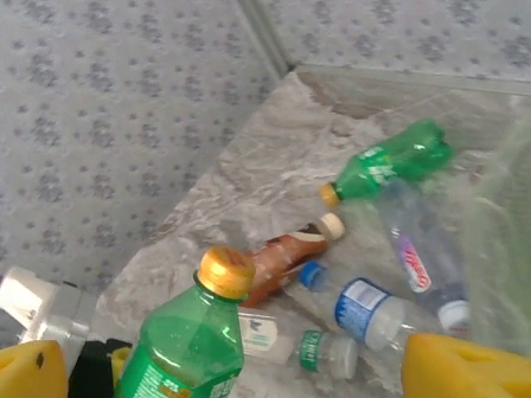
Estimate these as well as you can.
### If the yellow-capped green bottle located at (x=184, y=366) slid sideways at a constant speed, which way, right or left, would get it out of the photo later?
right

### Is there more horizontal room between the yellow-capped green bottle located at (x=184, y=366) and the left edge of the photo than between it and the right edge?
no

